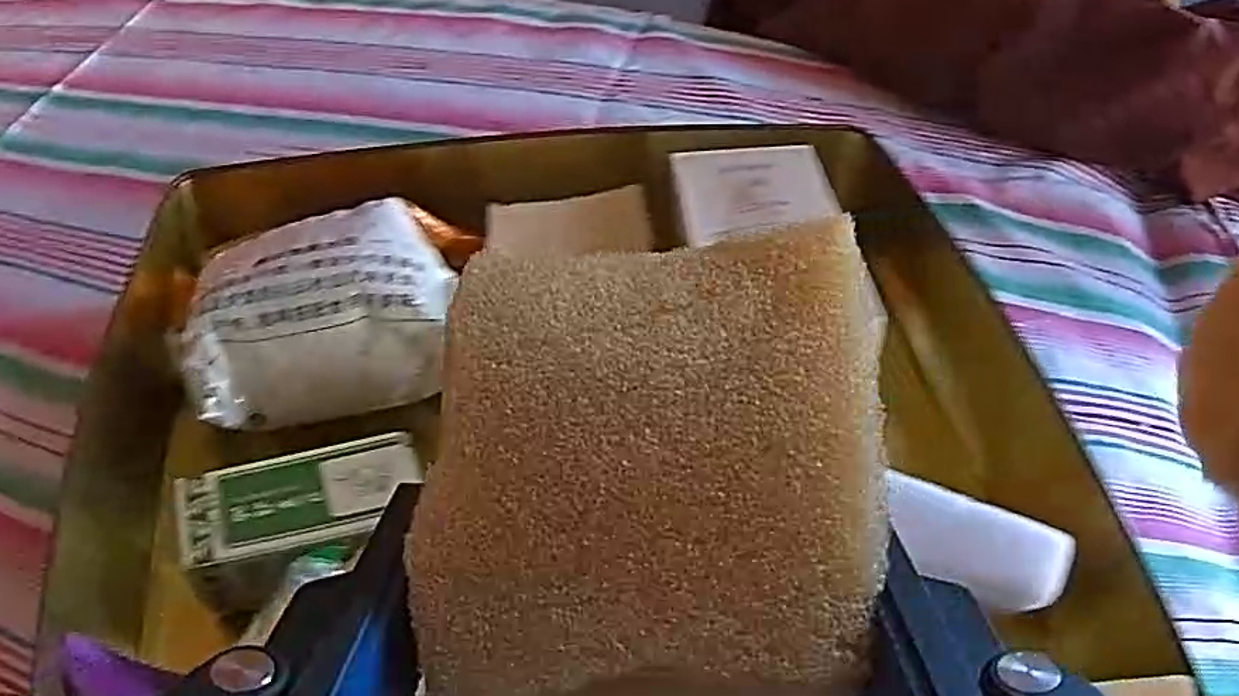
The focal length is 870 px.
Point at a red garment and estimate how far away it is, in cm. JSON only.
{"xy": [999, 21], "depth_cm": 40.5}
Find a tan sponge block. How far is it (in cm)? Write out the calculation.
Location: (647, 544)
Edges: (416, 509), (882, 469)
Span in the image = √((882 - 416)² + (509 - 469)²) = 468 px
Real span ≈ 5.3 cm
Distance from the camera = focal length · real span / span in the image = 870 · 5.3 / 468 = 9.9 cm
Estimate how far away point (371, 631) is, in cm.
8.4
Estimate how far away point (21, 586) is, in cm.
21.2
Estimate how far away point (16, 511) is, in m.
0.23
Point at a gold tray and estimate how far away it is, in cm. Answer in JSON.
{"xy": [975, 422], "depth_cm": 27.0}
